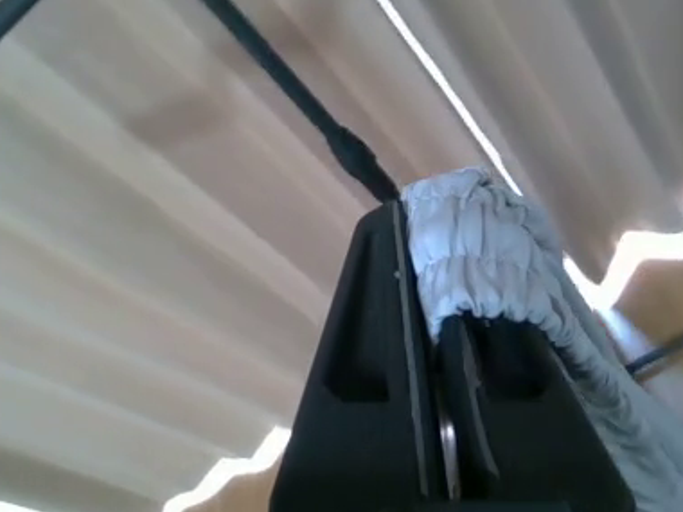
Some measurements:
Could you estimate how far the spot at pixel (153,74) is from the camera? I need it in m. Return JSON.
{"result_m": 0.729}
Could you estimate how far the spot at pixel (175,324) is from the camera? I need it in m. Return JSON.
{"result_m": 1.067}
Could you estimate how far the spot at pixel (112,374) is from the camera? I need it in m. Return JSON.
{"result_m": 1.148}
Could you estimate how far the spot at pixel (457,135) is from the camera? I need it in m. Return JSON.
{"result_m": 0.864}
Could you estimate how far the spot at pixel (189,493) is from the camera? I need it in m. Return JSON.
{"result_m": 1.546}
